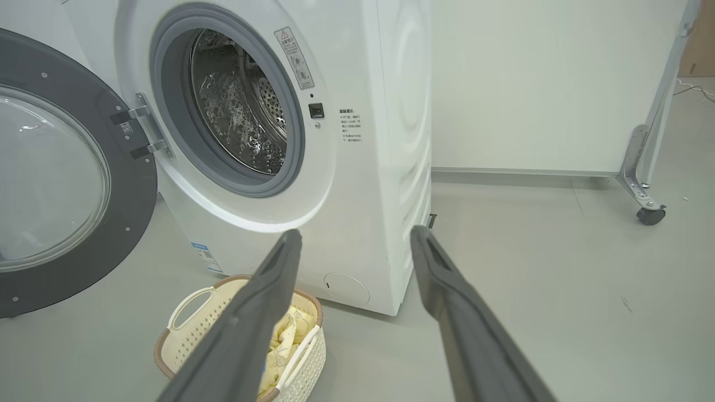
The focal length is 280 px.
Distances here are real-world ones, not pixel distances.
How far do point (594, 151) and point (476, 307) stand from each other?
1078 mm

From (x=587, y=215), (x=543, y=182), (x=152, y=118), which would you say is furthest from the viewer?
(x=543, y=182)

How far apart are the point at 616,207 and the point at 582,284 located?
38.0cm

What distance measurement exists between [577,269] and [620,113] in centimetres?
50.2

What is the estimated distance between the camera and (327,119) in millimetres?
411

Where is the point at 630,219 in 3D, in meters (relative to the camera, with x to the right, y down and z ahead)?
(0.795, 0.054, 0.778)

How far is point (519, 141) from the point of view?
0.918 meters

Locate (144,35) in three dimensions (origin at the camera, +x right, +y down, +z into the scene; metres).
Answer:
(-0.354, -0.277, 0.447)

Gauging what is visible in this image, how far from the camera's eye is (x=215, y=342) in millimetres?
65

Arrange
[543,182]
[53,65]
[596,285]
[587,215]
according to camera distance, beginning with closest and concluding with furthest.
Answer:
[53,65]
[596,285]
[587,215]
[543,182]

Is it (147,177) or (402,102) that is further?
(147,177)

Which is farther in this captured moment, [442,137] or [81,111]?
[442,137]

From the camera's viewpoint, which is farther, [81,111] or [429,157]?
[429,157]

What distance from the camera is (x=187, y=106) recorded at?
0.563 m

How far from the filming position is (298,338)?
1.580ft

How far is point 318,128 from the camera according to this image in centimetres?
42.8

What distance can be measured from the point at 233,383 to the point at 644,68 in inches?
43.96

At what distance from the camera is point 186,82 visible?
54.7 centimetres

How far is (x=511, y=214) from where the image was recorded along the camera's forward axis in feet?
2.891

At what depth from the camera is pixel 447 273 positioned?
0.092 meters

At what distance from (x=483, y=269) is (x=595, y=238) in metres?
0.337

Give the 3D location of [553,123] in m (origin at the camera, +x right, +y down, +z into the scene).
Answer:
(0.617, -0.244, 0.857)

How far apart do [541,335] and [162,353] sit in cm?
71.9
